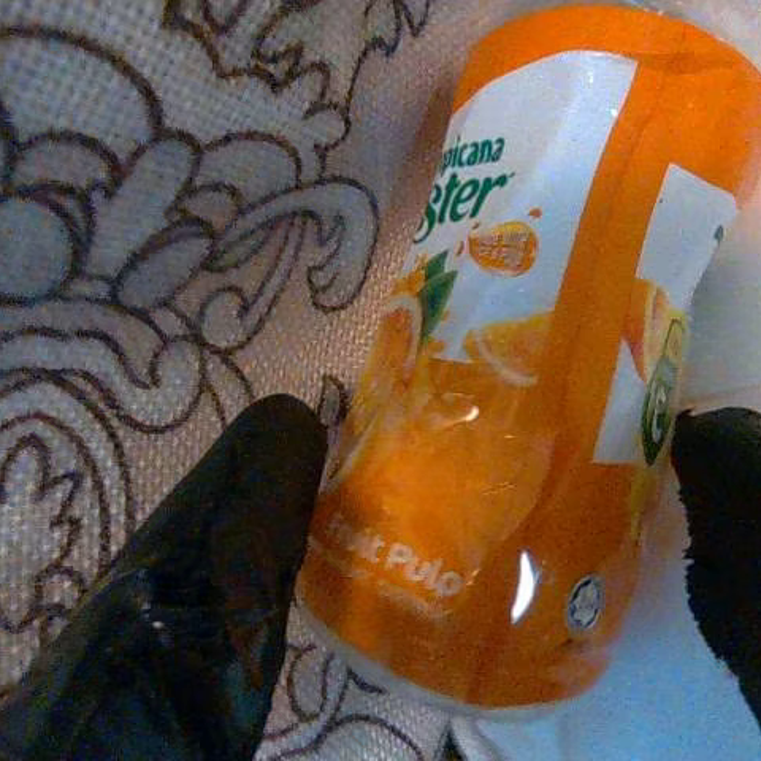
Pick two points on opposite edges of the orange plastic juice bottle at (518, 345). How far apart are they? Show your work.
Real size: about 4.7 cm
Edges: (390, 304), (676, 397)
Apparent size = sqrt((676 - 390)^2 + (397 - 304)^2) = 301 px
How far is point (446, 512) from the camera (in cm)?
8.6
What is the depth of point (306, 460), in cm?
8.7
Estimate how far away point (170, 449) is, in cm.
9.6
